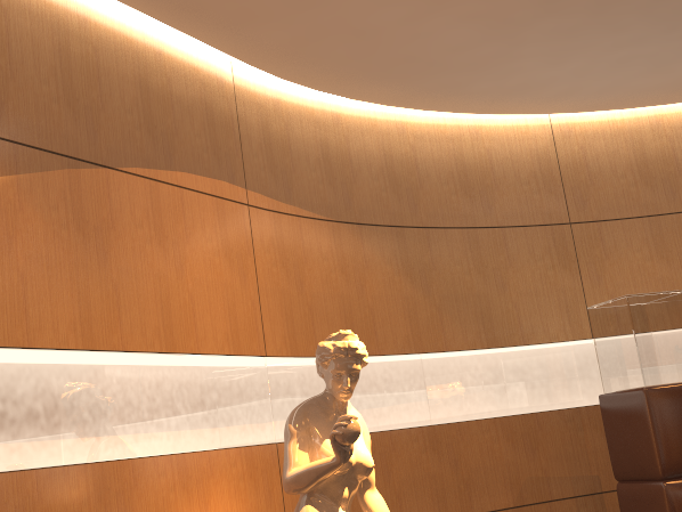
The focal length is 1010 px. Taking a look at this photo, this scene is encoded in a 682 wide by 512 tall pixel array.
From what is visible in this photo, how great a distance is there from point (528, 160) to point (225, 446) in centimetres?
314

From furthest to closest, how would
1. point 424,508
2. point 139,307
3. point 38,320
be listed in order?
point 424,508 > point 139,307 > point 38,320

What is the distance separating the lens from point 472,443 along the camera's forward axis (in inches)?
232

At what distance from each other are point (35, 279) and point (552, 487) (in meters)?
3.69

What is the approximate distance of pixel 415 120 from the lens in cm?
623

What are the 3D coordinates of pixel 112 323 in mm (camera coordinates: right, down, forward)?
(-878, 258, 3864)

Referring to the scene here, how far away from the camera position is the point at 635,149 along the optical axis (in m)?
6.78

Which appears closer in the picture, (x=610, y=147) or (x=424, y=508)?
(x=424, y=508)

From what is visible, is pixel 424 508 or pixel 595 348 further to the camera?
pixel 595 348

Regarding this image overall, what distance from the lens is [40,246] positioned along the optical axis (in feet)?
11.8

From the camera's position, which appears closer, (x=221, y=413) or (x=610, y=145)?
(x=221, y=413)

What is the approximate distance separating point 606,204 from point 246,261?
2868mm

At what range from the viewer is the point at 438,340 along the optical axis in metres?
5.92

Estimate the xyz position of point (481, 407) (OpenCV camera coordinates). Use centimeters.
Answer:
(82, 88, 599)

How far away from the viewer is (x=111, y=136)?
409 cm

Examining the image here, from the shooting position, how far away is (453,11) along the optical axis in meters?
4.76

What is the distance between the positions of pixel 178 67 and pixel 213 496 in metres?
1.93

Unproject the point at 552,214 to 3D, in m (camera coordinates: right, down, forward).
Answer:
(1.35, -0.27, 6.54)

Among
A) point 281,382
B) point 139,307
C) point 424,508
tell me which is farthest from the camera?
point 424,508

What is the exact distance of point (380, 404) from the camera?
5.51 metres

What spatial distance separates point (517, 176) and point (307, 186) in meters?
1.70

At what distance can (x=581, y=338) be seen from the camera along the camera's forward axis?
641 cm

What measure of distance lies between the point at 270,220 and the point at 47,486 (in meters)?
2.05
